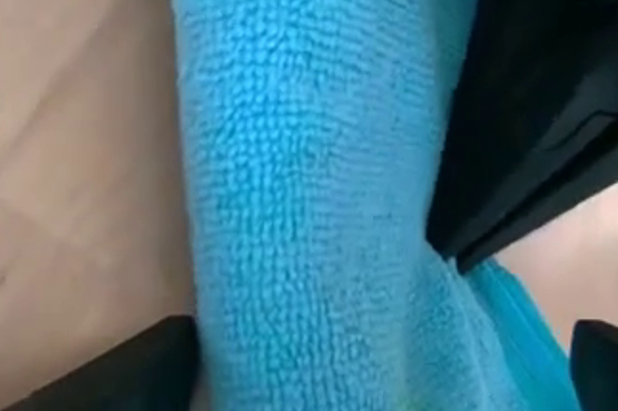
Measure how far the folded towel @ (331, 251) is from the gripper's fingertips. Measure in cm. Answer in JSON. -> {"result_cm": 2.1}
